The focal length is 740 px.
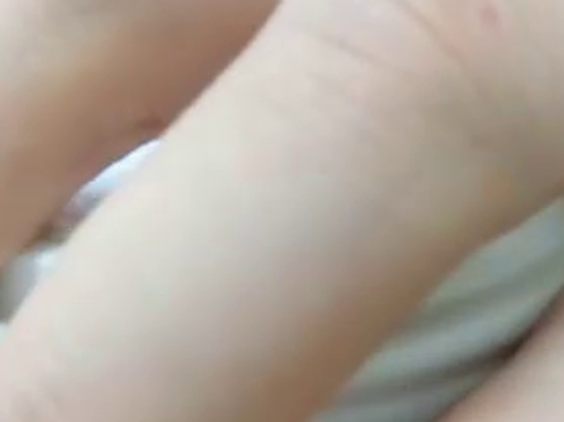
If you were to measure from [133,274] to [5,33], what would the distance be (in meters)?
0.027

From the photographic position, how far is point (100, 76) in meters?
0.063

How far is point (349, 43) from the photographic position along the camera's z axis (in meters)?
0.051

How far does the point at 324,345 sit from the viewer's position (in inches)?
1.99

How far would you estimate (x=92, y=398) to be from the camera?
4.9 cm

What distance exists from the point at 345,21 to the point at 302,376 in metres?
0.025

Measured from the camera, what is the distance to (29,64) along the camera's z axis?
6.1cm

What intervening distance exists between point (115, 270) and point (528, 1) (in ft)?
0.118

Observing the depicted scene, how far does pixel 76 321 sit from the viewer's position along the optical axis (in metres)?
0.050

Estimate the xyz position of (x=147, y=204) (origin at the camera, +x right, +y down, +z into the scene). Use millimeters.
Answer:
(-9, 0, 52)

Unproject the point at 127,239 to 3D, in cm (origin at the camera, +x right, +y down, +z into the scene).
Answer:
(-1.1, 0.2, 5.1)

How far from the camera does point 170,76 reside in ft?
0.212

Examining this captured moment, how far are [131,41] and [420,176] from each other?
0.029 m

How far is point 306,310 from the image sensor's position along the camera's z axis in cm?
4.9

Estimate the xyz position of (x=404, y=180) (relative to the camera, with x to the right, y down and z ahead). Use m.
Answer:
(0.008, -0.002, 0.049)

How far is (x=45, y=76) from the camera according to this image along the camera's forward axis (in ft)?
0.201

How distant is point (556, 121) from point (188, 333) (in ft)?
0.101
